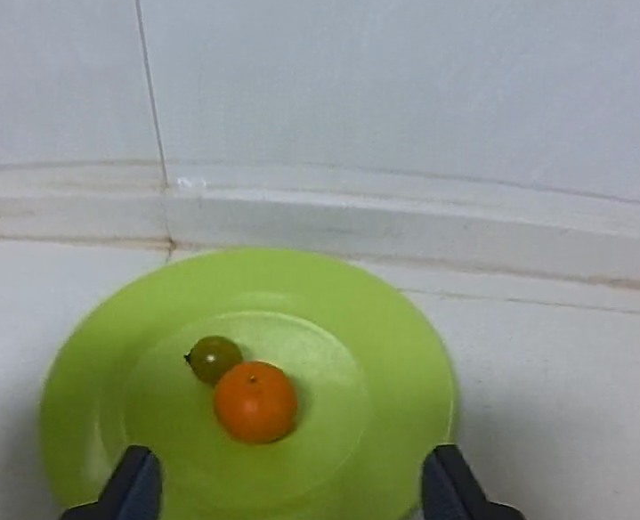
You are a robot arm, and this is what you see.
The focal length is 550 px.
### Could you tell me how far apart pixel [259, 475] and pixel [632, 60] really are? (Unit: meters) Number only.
0.318

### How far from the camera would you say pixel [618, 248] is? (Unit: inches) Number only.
13.6

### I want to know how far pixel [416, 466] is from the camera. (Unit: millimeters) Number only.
235

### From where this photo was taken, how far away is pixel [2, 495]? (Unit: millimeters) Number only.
230

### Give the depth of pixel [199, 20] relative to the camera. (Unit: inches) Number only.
12.1

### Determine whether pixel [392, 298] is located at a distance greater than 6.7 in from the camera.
yes

